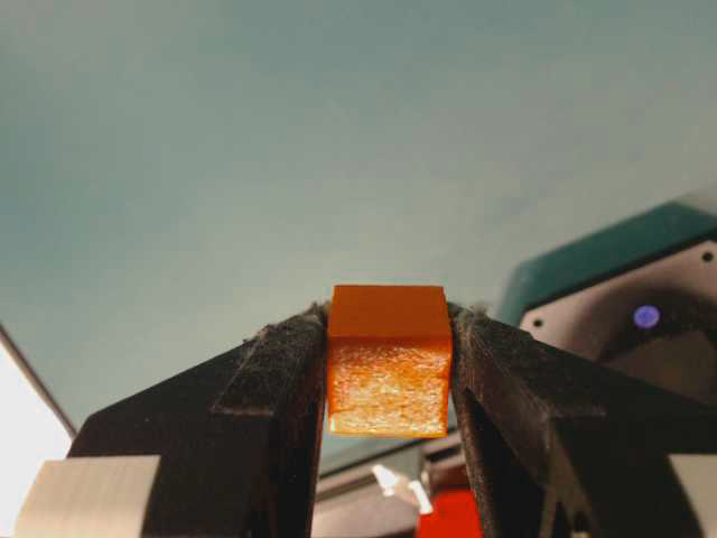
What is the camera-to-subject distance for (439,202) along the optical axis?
36.2 centimetres

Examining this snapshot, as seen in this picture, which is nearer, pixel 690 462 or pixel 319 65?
pixel 690 462

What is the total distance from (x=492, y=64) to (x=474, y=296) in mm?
119

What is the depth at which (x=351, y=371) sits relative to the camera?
13.3 centimetres

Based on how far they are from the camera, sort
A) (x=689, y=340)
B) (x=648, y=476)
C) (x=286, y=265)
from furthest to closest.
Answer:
(x=286, y=265) → (x=689, y=340) → (x=648, y=476)

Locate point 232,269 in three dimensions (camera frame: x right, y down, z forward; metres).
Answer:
(-0.065, -0.005, 0.390)

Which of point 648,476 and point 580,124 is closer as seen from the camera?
point 648,476

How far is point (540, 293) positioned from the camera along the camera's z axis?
14.11 inches

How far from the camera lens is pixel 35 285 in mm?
407

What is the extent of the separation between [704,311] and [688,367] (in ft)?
0.148

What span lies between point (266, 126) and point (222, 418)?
28.2cm

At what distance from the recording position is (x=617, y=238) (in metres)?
0.341

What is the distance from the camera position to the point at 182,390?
0.319 feet

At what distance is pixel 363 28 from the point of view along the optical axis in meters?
0.329

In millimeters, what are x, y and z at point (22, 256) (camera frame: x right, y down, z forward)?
(-181, -13, 399)

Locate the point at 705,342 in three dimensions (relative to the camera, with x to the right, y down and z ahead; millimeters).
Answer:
(144, 26, 299)

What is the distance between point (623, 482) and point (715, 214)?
0.293 metres

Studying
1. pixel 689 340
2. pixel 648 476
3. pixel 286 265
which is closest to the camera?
pixel 648 476

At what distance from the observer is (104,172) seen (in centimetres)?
37.2

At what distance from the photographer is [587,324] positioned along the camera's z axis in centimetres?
34.8

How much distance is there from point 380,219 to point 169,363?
0.503 feet

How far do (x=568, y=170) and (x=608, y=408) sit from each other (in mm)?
275

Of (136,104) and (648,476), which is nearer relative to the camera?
(648,476)
